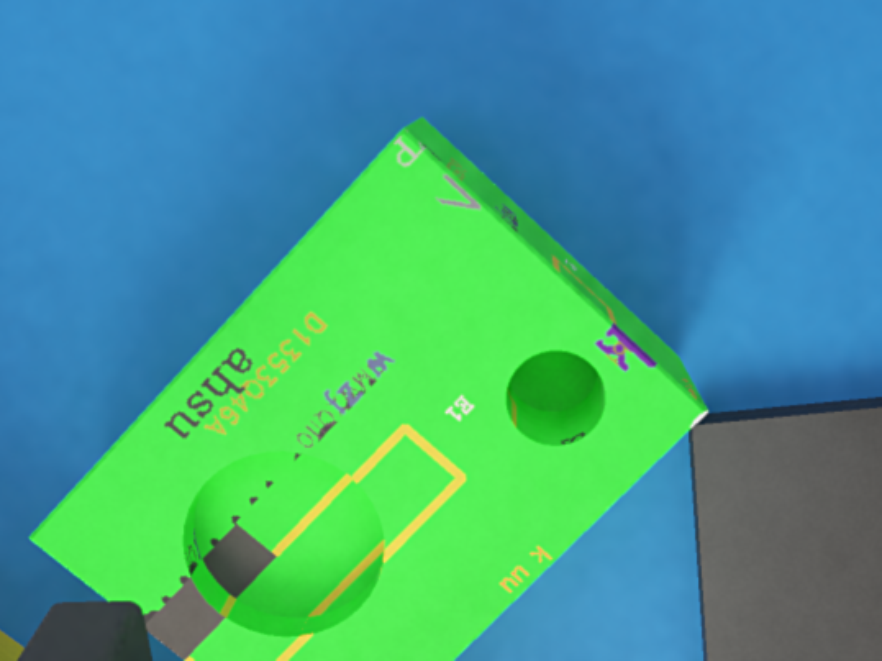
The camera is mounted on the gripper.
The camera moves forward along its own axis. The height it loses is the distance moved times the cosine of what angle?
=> 16°.
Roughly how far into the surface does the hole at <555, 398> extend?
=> 1.4cm.
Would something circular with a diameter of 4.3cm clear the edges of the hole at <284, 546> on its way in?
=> No.
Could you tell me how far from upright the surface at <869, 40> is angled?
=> 90°.
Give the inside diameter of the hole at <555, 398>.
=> 1.3cm.
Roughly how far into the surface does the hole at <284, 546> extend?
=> 0.5cm.
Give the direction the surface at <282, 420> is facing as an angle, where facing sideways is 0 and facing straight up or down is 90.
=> 90°.
